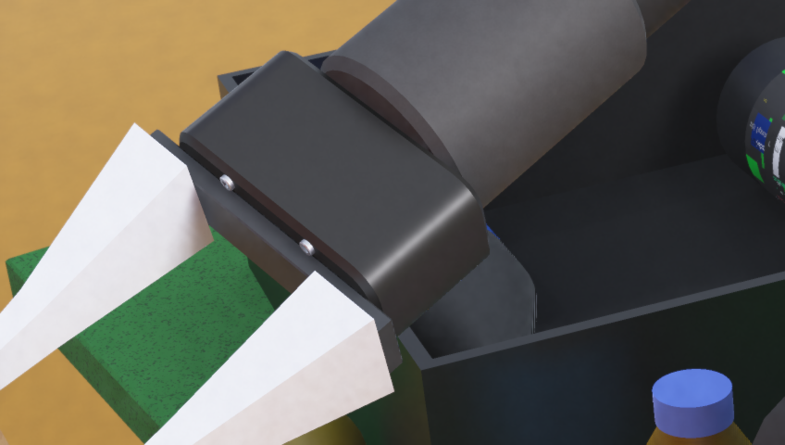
Prompt: Please determine how far apart pixel column 734, row 260 and pixel column 98, row 44 are.
[A] 7.1 meters [B] 3.2 meters
Response: [B]

Prompt: How far are pixel column 215, row 405 and pixel column 702, row 432 from each other?
[A] 1.3 meters [B] 0.6 meters [C] 2.8 meters [D] 0.3 meters
Response: [D]

Prompt: Is pixel column 316, row 60 further back in the scene than pixel column 98, row 44?
[A] No [B] Yes
Response: [A]

Prompt: How far away does pixel column 660, row 252 sit from the point where this was shot?
[A] 1.3 meters [B] 2.0 meters
Response: [A]

